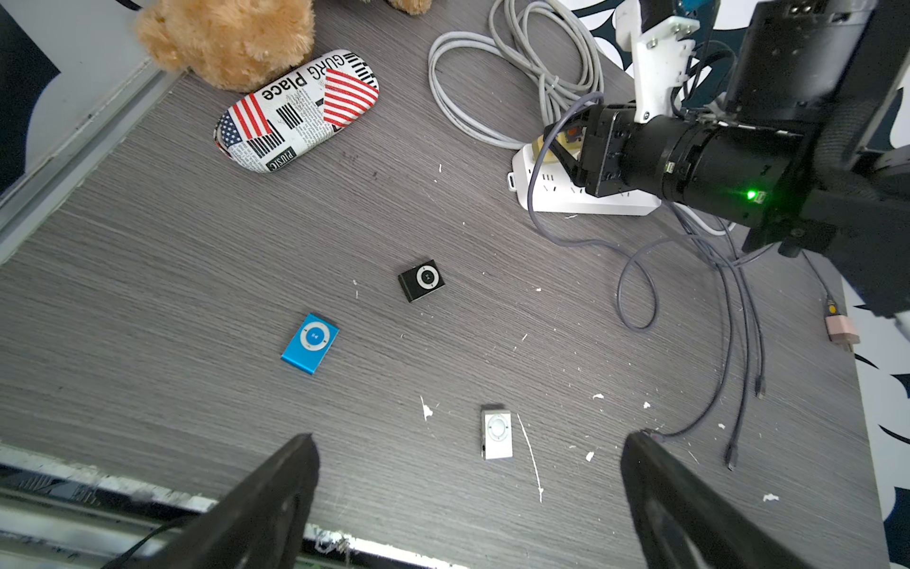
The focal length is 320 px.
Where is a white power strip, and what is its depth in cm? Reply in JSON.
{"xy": [560, 196], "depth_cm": 38.3}
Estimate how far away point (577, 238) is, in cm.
42.1
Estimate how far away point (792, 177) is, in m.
0.19
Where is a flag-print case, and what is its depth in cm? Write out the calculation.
Pixel: (292, 113)
Opposite edges: (225, 154), (369, 67)
Size in the image = √((369 − 225)² + (154 − 67)²) = 168 px
Actual size ≈ 16.1 cm
Distance = focal length × actual size / size in the image = 320 × 16.1 / 168 = 30.7 cm
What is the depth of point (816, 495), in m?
0.47
